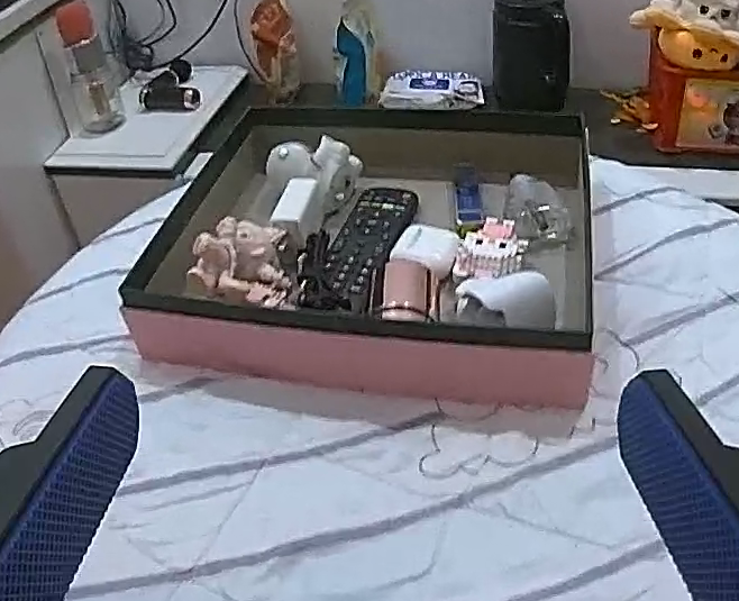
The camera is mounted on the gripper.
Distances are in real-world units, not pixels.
Prompt: distance the spot at <632, 308> and the spot at <289, 506>
Tell me briefly.
Response: 25cm or so.

Prompt: From the camera, how far is the spot at <717, 80>? Tell me briefly.
Response: I'd say 99cm.

Prompt: What distance is the spot at <632, 308> from the camera at? Tell me briefly.
Response: Roughly 43cm.

Prompt: Report the depth value at the spot at <632, 65>. Tell me briefly.
Response: Estimated at 124cm.

Prompt: The spot at <613, 452> — depth? Tell me briefly.
Response: That's 35cm.

Prompt: Depth-wise, the spot at <392, 393> or the spot at <690, 93>: which comes first? Tell me briefly.
Response: The spot at <392, 393> sits closer.

